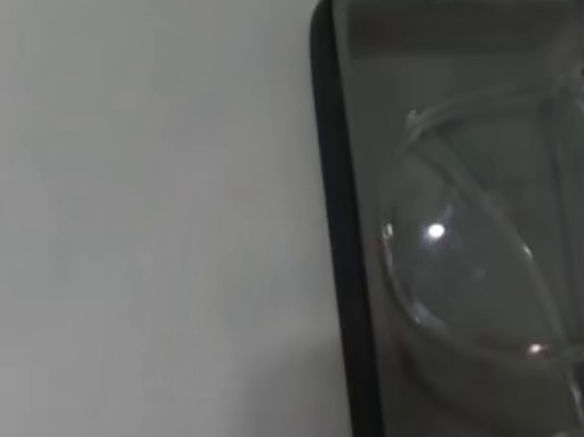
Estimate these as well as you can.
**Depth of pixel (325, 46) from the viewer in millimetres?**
~277 mm

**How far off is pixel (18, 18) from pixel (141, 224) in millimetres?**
~53 mm

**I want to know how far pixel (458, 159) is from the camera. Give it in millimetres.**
~276 mm

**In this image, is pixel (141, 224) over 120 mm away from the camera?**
Yes

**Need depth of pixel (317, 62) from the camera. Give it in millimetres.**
~278 mm

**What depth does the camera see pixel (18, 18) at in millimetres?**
~266 mm

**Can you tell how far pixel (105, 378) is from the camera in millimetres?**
~246 mm

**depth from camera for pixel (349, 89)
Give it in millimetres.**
~274 mm

